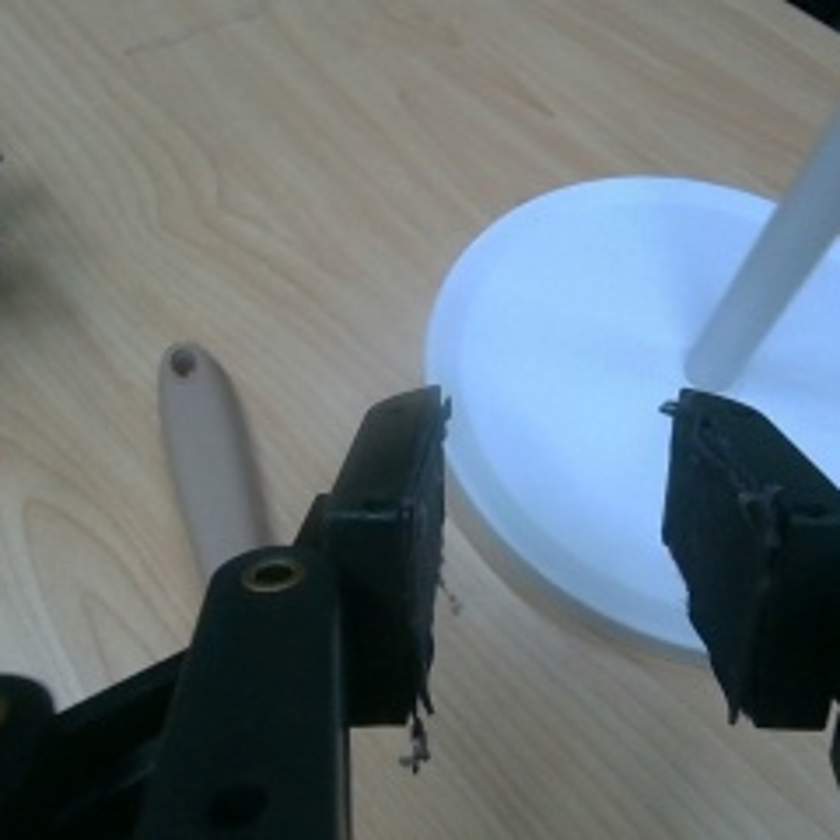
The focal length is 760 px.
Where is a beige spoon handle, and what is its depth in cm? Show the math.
Pixel: (211, 460)
Edge pixels: (168, 470), (248, 448)
Apparent size = √((248 − 168)² + (470 − 448)²) = 83 px
Actual size ≈ 2.5 cm
Distance = focal length × actual size ÷ apparent size = 760 × 2.5 ÷ 83 = 22.9 cm
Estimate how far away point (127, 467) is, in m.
0.251
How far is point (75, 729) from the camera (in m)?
0.060
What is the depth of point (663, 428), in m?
0.268
